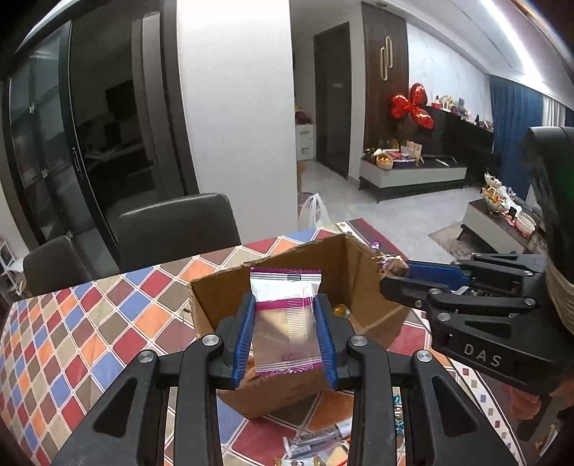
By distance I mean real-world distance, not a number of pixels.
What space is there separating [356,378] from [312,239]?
1.598 ft

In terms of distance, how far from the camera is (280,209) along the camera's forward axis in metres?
1.44

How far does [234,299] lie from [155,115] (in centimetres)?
126.7

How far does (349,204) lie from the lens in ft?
7.13

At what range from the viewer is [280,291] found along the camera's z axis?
12.7 cm

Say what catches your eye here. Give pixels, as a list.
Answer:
- clear snack packet [285,315]

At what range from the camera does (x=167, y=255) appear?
56.1 cm

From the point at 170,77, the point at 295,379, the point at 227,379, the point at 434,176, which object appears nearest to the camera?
the point at 227,379

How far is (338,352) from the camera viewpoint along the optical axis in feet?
0.26

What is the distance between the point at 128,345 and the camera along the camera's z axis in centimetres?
31.5

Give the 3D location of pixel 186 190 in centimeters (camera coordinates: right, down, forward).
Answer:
(-57.3, -31.1, 116.9)

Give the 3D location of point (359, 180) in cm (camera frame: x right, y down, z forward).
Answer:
(89.1, -74.8, 243.7)

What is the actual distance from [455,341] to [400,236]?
6.202ft

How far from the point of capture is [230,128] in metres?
1.02

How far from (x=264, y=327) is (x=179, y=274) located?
0.42m

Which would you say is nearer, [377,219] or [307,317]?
[307,317]

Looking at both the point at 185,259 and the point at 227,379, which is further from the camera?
the point at 185,259

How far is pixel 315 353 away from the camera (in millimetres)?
112
